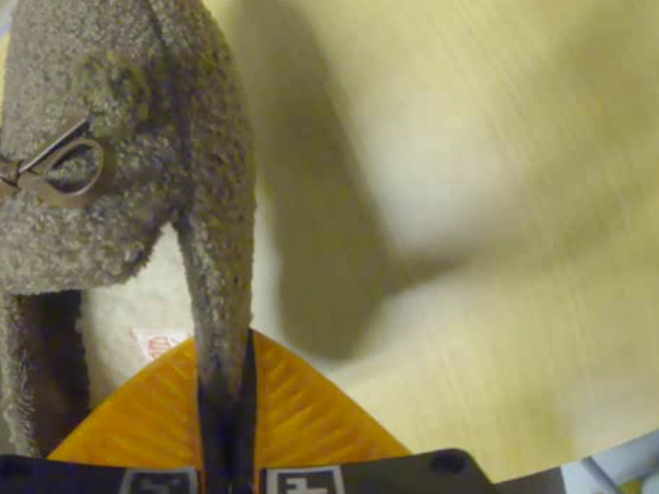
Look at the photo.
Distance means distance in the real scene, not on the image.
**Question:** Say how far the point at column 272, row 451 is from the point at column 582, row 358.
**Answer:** About 7.8 inches.

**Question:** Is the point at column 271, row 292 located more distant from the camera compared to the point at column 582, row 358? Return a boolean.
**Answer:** true

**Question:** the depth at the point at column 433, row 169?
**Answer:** About 9.0 inches.

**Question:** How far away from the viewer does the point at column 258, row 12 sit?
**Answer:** 9.2 inches or so.

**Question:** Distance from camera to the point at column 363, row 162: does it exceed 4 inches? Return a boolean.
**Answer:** true

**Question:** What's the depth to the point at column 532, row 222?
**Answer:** Looks like 8.5 inches.

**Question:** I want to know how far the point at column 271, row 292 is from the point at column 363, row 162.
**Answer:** It comes to 4.0 inches.

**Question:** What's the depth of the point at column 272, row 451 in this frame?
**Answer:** It's roughly 3.6 inches from the lens.

